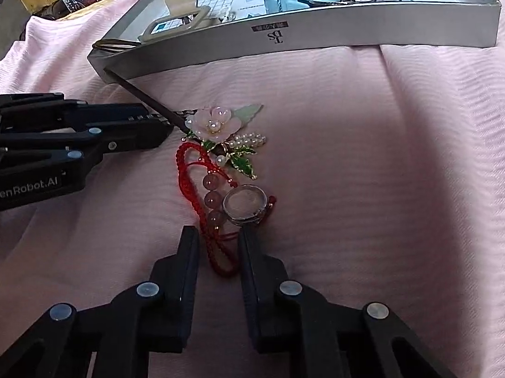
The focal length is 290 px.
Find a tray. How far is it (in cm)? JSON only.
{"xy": [362, 34], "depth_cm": 14.9}
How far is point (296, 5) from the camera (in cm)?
17.1
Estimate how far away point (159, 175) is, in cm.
15.1
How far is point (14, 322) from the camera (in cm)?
10.8
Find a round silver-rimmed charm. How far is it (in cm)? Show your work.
Pixel: (245, 206)
Endpoints: (231, 221), (261, 189)
Size in pixels = sqrt((261 - 231)^2 + (221 - 189)^2) = 44 px
Real size: about 1.9 cm
Distance from the camera = focal length * real size / size in pixels = 290 * 1.9 / 44 = 12.5 cm
